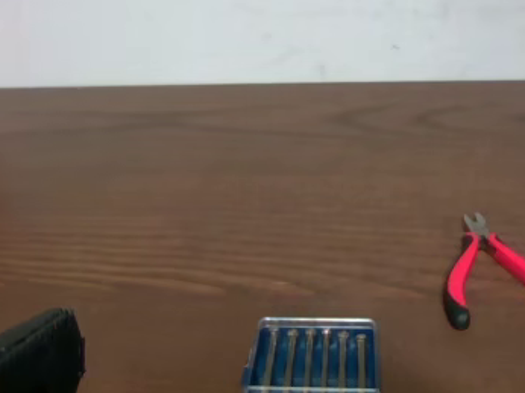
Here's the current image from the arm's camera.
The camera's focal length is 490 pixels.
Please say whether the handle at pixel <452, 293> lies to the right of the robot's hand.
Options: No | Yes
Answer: Yes
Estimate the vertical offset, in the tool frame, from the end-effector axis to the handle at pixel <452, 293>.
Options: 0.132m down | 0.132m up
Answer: 0.132m down
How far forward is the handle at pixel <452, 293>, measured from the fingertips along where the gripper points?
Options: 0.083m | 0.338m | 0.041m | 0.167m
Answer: 0.167m
